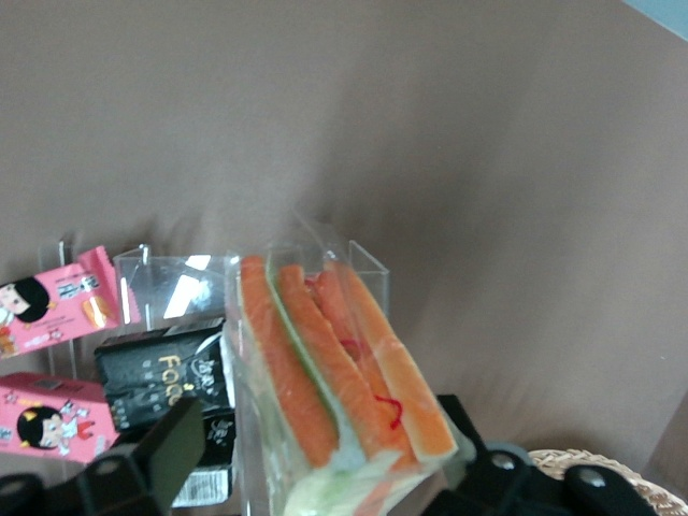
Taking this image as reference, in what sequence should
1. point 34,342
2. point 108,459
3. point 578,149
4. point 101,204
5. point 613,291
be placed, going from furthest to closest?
point 613,291 > point 578,149 > point 101,204 > point 34,342 > point 108,459

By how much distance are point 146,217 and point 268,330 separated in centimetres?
24.0

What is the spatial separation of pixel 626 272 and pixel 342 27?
13.13 inches

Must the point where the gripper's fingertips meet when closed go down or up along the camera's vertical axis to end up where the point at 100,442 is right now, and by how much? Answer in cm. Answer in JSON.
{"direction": "down", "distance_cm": 7.8}

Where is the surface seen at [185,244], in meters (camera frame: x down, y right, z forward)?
(-0.012, -0.135, 0.341)

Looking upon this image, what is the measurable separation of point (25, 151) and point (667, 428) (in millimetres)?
632

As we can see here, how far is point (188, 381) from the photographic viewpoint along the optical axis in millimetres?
237

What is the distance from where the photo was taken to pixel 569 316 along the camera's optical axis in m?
0.383

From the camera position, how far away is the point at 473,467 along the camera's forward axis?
96 mm

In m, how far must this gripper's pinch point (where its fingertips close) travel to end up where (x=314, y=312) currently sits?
0.033

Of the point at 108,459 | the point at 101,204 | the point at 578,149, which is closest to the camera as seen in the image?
the point at 108,459

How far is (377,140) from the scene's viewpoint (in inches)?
13.54

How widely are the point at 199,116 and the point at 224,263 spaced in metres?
0.120

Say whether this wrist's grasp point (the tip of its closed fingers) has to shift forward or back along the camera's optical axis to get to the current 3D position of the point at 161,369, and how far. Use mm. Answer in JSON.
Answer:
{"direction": "forward", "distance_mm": 80}

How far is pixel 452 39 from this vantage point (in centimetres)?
33.7

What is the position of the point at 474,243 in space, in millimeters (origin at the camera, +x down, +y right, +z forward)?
(-13, 111, 365)

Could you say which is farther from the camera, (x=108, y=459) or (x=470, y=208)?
(x=470, y=208)

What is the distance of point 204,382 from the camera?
23.9 cm

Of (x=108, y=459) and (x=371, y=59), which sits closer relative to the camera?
(x=108, y=459)

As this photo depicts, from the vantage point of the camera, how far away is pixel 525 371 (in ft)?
1.272

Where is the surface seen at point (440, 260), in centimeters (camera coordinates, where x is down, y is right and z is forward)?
(0.2, 8.0, 36.4)

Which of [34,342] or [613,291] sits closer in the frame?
[34,342]

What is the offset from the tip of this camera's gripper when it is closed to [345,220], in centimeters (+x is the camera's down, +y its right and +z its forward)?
(-8.5, 0.7, 19.7)

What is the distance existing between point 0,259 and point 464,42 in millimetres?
416

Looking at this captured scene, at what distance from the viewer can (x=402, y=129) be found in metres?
0.345

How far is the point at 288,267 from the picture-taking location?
0.620 ft

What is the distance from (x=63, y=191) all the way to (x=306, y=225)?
0.195m
